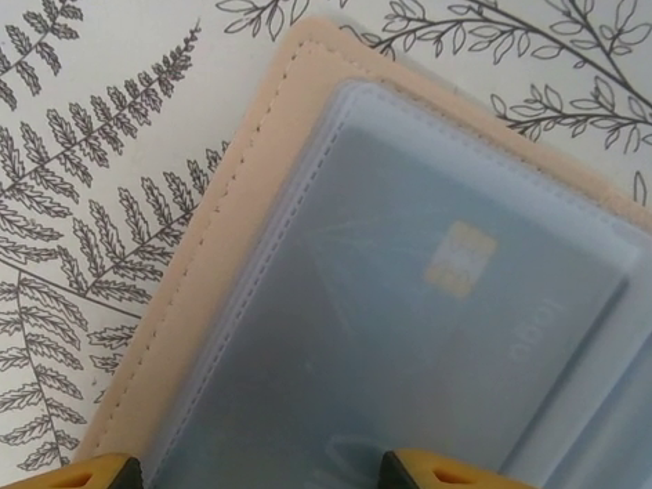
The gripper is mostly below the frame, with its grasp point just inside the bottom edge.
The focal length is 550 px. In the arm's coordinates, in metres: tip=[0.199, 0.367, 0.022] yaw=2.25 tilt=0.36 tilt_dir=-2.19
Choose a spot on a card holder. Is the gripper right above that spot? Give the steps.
Card holder: pixel (217, 268)
Where the gripper would land: (264, 468)
Offset right in the image ≈ -0.009 m
Offset up in the image ≈ 0.035 m
Image right, in the arm's axes = (cos(yaw), sin(yaw)) = (cos(2.25), sin(2.25)) = (-0.628, 0.778)
Image up, in the arm's axes = (-sin(yaw), cos(yaw)) = (-0.778, -0.628)
Move = offset right × image right + offset up × image up = -0.009 × (-0.628, 0.778) + 0.035 × (-0.778, -0.628) = (-0.022, -0.029) m
Target = tip + move = (0.199, 0.367) + (-0.022, -0.029) = (0.177, 0.338) m
Distance to move = √((-0.022)² + (-0.029)²) = 0.036 m
Lined up (within 0.02 m)? 0.036 ≥ 0.02, so no
